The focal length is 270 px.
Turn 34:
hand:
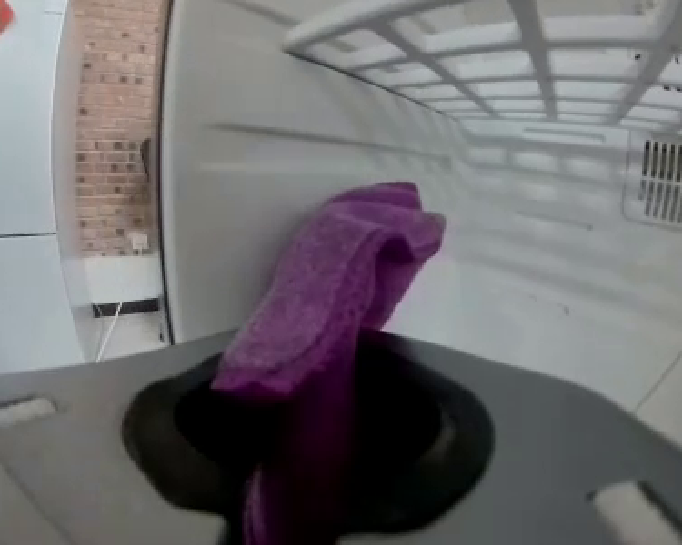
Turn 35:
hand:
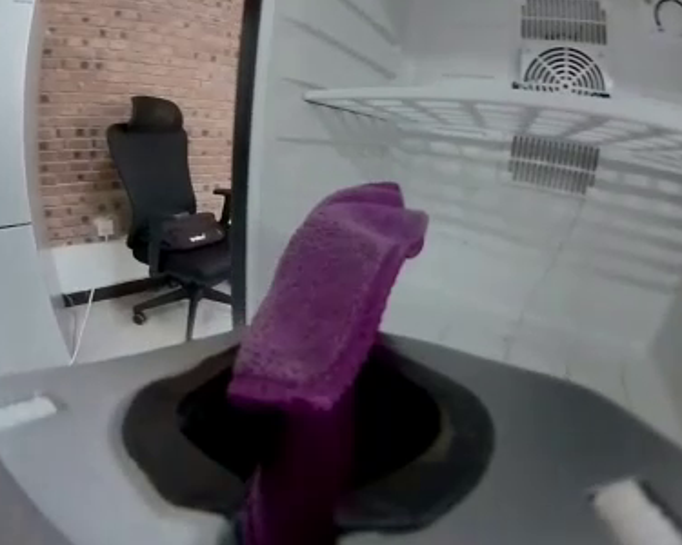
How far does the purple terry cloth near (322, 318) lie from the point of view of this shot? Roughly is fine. Approximately 87 mm
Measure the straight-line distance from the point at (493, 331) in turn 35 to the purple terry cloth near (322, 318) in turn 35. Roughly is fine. Approximately 271 mm
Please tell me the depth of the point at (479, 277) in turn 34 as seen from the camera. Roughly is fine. Approximately 213 mm
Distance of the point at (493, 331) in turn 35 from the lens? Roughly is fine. Approximately 291 mm
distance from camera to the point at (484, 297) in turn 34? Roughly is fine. Approximately 214 mm
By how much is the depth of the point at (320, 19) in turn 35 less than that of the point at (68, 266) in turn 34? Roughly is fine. 609 mm
